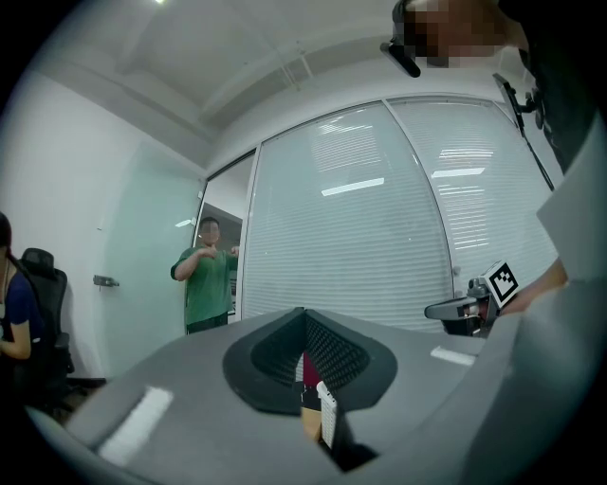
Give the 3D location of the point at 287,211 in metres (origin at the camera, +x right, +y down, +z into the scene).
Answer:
(-0.099, -0.184, 0.863)

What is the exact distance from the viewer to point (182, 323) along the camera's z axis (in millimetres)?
1155

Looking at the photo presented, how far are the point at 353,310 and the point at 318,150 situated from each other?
39.24 inches

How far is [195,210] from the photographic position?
1472mm

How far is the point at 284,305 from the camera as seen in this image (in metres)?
0.734

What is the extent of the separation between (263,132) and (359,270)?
157.8cm

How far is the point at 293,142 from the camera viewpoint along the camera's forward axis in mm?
1016

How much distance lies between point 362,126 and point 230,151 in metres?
1.483

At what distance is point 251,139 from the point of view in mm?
1308

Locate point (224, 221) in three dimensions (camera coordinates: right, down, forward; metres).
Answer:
(-1.358, -0.348, 2.250)

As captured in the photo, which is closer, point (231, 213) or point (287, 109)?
point (287, 109)

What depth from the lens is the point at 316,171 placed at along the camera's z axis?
847 millimetres

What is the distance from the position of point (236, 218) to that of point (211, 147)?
48.94 inches

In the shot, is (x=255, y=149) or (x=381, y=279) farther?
(x=255, y=149)

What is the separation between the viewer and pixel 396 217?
599 mm

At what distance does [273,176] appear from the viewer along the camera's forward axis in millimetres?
999

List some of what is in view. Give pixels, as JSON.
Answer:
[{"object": "glass door", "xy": [152, 275]}]

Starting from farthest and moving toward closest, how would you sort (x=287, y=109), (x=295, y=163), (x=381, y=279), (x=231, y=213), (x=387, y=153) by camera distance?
(x=231, y=213), (x=287, y=109), (x=295, y=163), (x=387, y=153), (x=381, y=279)
